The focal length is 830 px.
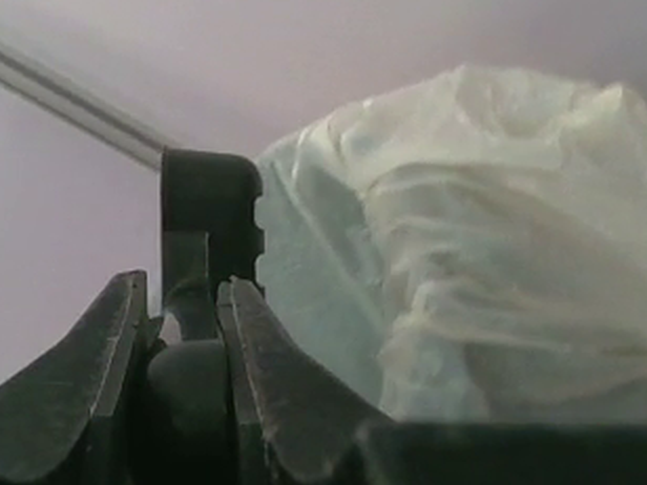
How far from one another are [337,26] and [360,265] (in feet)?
0.659

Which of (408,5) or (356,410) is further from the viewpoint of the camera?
(408,5)

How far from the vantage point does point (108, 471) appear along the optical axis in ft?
0.247

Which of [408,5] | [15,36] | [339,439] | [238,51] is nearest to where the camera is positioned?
[339,439]

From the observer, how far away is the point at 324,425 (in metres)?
0.083

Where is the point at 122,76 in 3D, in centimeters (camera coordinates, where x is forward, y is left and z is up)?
(71.7, 17.9, 14.9)

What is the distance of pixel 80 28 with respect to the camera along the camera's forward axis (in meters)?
0.655

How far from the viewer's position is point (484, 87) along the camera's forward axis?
0.323 m

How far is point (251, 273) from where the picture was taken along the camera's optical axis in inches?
8.55

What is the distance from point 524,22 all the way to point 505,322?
26.5 centimetres

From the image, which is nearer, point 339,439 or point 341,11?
point 339,439

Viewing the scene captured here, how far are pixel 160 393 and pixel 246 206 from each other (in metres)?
0.117

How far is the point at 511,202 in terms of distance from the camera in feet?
0.976

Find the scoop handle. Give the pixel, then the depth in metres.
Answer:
[206,234], 0.212 metres

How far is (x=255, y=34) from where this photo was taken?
59.0 centimetres

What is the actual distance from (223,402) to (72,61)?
67.5 centimetres

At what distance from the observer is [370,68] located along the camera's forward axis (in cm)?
58.6

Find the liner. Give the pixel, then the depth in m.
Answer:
(522, 252), 0.293 m

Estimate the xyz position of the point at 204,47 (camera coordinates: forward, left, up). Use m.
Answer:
(0.626, 0.092, 0.151)
